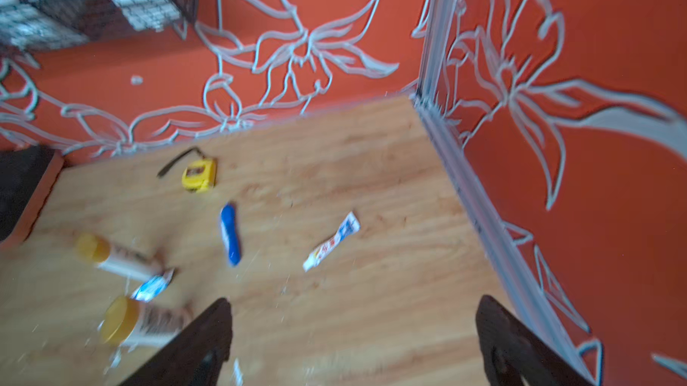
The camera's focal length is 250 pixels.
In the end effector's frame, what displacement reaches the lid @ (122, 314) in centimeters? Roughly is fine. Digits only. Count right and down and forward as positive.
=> (-25, +16, +11)
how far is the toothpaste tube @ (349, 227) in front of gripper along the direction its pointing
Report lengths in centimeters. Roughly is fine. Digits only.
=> 27
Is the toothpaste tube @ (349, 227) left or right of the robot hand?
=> left
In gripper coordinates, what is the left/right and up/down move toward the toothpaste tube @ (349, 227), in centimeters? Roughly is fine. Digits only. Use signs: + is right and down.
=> (-1, +18)
